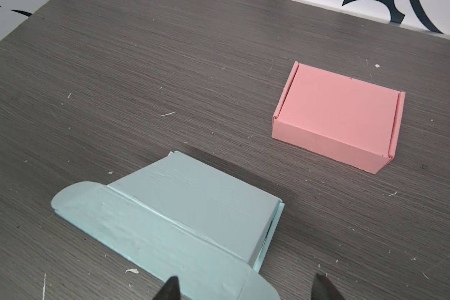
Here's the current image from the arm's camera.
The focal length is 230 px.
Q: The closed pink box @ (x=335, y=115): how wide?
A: 6 inches
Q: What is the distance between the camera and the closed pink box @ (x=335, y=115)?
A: 12 inches
